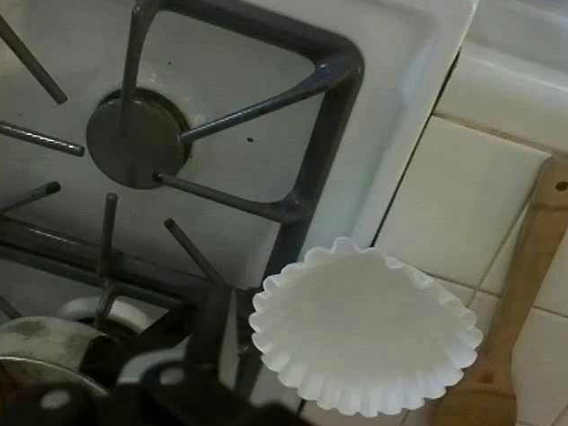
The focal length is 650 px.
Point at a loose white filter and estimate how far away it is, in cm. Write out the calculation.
Location: (363, 325)
Endpoints: (263, 285), (457, 382)
Apparent span = √((457 - 263)² + (382 - 285)²) = 217 px
Physical span ≈ 14.8 cm
Distance = focal length × physical span / apparent span = 650 × 14.8 / 217 = 44.3 cm
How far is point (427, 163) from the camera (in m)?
0.418
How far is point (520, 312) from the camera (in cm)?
46.3
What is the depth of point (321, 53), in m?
0.385
